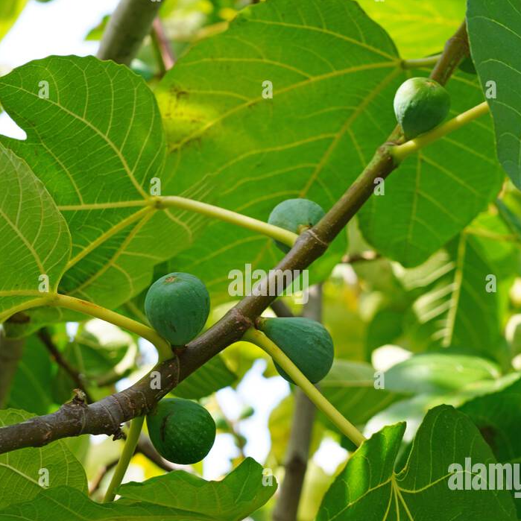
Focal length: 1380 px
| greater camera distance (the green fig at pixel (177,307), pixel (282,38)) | pixel (282,38) |
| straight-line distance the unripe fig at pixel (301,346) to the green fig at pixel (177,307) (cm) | 6.0 |
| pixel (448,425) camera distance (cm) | 60.8 |
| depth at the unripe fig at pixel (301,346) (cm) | 59.0 |
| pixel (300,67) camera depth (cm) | 77.3 |
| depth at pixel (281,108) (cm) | 77.9 |
